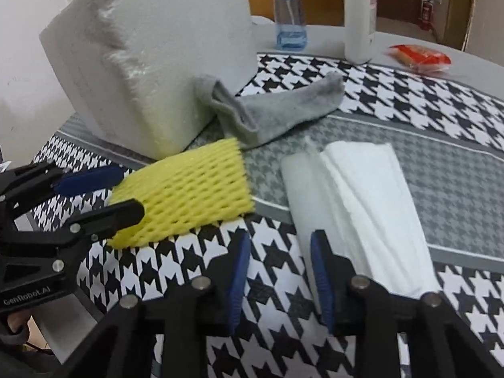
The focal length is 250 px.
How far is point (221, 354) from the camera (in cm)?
10.3
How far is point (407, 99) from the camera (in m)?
0.226
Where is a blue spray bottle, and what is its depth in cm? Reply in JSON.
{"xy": [289, 14], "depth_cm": 29.3}
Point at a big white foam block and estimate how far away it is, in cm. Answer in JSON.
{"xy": [128, 46], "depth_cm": 12.3}
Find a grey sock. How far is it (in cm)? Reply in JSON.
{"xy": [255, 119], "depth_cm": 20.1}
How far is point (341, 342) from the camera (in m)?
0.102
